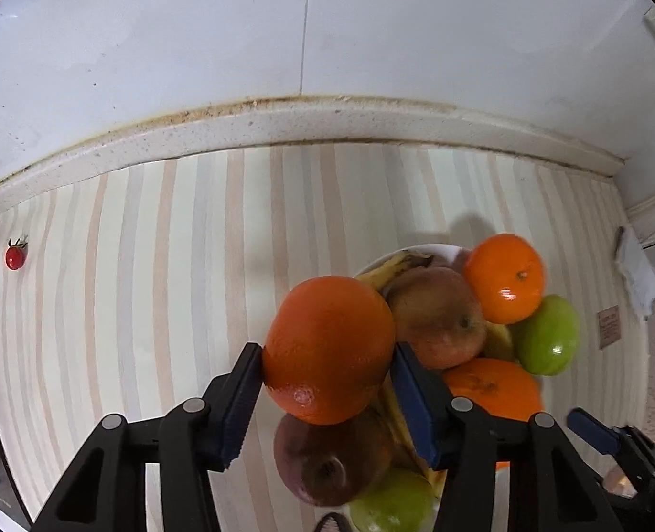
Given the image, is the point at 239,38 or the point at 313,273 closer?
the point at 239,38

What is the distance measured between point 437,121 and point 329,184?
121 mm

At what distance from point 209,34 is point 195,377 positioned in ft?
0.802

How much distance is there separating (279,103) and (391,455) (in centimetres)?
25.6

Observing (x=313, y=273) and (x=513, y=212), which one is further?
(x=513, y=212)

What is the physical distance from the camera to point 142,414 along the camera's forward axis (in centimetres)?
18.2

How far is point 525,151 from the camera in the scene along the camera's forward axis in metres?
0.281

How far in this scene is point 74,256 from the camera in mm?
203

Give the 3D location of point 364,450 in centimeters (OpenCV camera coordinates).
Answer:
(1.8, 8.7, 11.8)

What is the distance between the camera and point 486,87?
20.0 centimetres

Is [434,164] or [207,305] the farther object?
[434,164]

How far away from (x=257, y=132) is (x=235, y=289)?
13.5 centimetres

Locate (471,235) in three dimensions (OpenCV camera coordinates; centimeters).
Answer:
(13.5, -2.9, 24.9)

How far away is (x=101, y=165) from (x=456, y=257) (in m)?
0.331

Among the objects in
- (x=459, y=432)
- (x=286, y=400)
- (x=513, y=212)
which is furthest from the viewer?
(x=513, y=212)

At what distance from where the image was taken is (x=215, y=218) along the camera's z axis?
227mm

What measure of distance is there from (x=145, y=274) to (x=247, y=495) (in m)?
0.201

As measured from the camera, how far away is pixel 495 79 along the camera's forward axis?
0.189 metres

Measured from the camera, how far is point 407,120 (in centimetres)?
23.5

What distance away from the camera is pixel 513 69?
171 mm

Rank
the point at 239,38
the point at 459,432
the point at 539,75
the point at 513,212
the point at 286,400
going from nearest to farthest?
the point at 459,432 < the point at 286,400 < the point at 239,38 < the point at 539,75 < the point at 513,212

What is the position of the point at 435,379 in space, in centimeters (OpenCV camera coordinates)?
(3.6, 3.8, 8.7)

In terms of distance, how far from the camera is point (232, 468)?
0.594 feet
